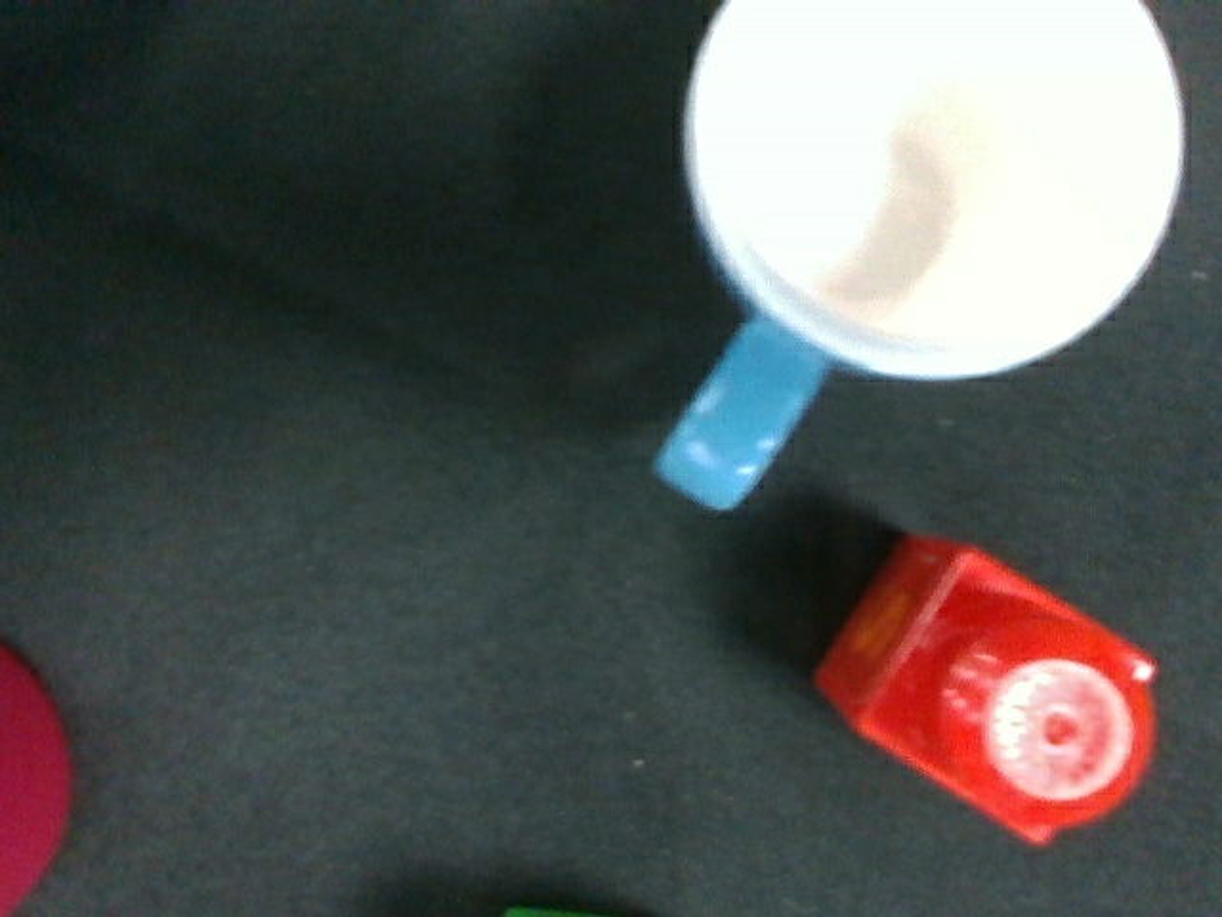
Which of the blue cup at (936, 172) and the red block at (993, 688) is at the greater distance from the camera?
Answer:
The blue cup is more distant.
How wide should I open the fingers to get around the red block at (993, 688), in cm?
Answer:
My estimate is 3.1 centimetres.
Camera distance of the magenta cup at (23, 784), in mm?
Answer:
Roughly 189 millimetres from the viewpoint.
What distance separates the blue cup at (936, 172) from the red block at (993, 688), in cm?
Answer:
About 9.0 centimetres.
